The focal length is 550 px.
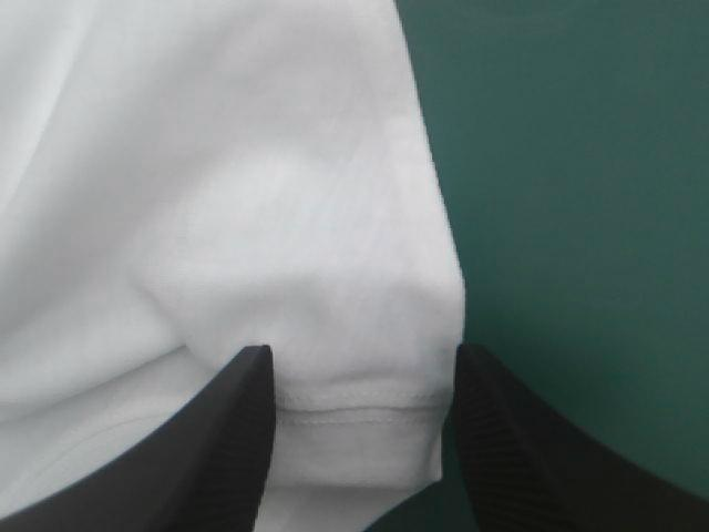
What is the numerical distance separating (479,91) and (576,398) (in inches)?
3.39

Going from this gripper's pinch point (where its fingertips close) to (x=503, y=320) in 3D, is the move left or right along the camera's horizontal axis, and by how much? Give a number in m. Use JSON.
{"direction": "right", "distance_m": 0.039}

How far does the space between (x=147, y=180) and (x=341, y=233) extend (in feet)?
0.187

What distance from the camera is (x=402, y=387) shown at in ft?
0.442

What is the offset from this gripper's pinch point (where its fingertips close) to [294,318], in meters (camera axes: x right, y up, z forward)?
(-0.016, 0.012, 0.015)

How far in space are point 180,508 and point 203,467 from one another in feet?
0.033

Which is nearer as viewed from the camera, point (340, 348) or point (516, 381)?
point (516, 381)

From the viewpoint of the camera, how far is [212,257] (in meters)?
0.144

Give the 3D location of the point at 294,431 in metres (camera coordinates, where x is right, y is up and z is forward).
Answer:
(-0.015, -0.048, 0.137)

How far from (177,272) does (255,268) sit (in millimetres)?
22

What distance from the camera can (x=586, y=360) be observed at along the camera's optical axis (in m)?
0.145

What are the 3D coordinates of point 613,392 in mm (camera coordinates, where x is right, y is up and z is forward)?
(68, -40, 144)

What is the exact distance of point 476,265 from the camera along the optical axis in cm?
15.0

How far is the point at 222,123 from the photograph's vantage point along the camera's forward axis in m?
0.153

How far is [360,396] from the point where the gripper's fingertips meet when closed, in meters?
0.014

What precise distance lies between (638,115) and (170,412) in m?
0.149

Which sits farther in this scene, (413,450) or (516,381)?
(413,450)

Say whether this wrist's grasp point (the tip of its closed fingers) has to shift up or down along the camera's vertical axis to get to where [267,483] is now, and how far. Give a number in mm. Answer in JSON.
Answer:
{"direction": "down", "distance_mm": 32}

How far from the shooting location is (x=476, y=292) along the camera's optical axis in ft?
0.490

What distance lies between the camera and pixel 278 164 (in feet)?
0.492

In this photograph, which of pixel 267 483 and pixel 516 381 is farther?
pixel 267 483

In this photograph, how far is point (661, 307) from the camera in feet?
0.469

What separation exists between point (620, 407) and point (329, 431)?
76 millimetres

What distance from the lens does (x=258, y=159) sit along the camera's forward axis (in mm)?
151

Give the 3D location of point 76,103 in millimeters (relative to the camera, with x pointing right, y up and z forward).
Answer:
(-77, 38, 155)
